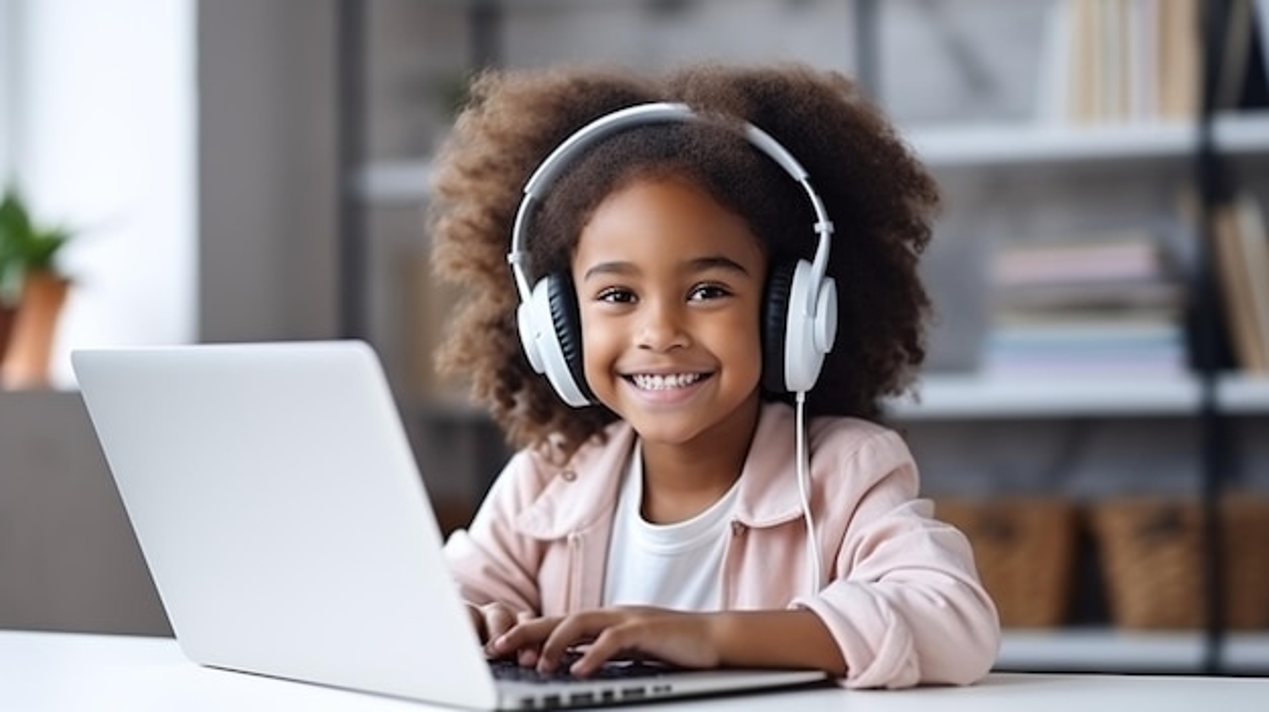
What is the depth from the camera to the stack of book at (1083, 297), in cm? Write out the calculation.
Edges: (989, 300), (1181, 300)
True size across the view ≈ 27.9 cm
Size in pixels = 1181 - 989 = 192 px
Focal length ≈ 1960 px
Depth = focal length * true size / size in pixels = 1960 * 27.9 / 192 = 284.8 cm
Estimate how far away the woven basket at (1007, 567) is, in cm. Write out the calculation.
Edges: (936, 515), (1075, 515)
True size across the view ≈ 20.3 cm
Size in pixels = 1075 - 936 = 139 px
Depth = focal length * true size / size in pixels = 1960 * 20.3 / 139 = 286.2 cm
